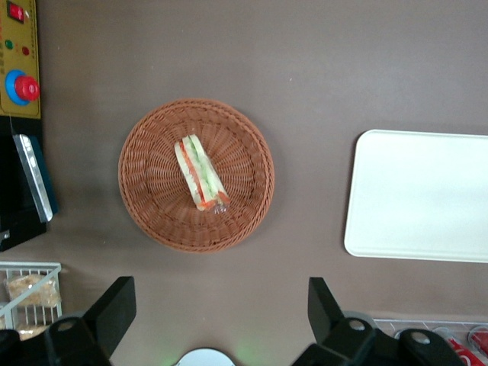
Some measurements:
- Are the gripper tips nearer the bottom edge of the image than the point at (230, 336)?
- No.
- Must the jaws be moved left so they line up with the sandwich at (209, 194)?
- Yes
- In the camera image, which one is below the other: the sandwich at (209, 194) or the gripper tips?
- The gripper tips.
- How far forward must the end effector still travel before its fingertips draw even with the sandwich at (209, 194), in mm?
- Roughly 332 millimetres.
